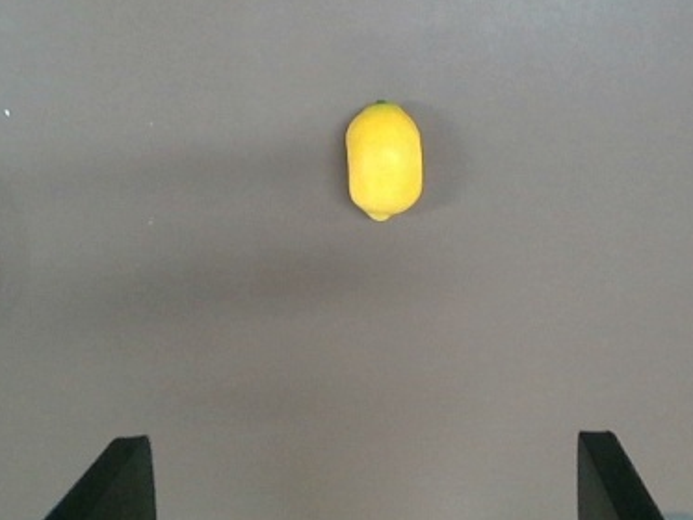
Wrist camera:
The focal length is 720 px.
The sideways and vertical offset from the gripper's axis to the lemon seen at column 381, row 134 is 0.009 m left and 0.053 m up.
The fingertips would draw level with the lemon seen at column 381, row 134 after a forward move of 0.380 m.
